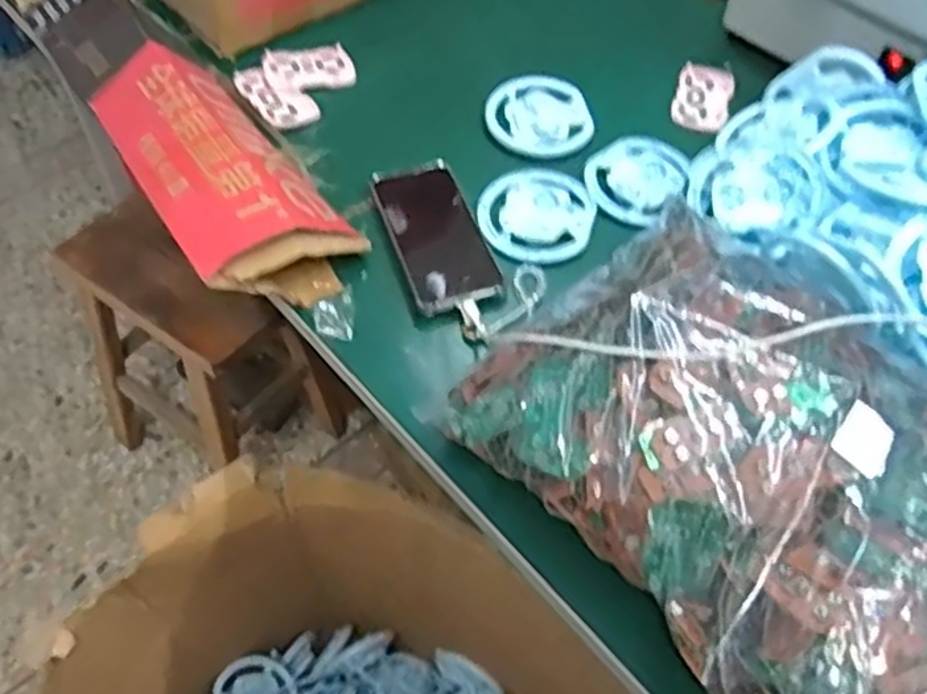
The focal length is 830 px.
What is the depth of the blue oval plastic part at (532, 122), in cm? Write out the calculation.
Edge pixels: (483, 117), (592, 117)
Physical span ≈ 10.9 cm
Apparent span = 592 - 483 = 109 px
Depth = focal length · physical span / apparent span = 830 · 10.9 / 109 = 83.0 cm
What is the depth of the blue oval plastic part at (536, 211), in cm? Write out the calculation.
Edge pixels: (476, 213), (597, 213)
Physical span ≈ 11.0 cm
Apparent span = 597 - 476 = 121 px
Depth = focal length · physical span / apparent span = 830 · 11.0 / 121 = 75.5 cm
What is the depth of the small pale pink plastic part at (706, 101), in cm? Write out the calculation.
Edge pixels: (710, 66), (694, 131)
Physical span ≈ 7.0 cm
Apparent span = √((710 - 694)² + (131 - 66)²) = 67 px
Depth = focal length · physical span / apparent span = 830 · 7.0 / 67 = 86.7 cm
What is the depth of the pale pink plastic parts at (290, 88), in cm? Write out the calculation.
Edge pixels: (255, 109), (343, 47)
Physical span ≈ 11.0 cm
Apparent span = √((343 - 255)² + (109 - 47)²) = 108 px
Depth = focal length · physical span / apparent span = 830 · 11.0 / 108 = 84.5 cm
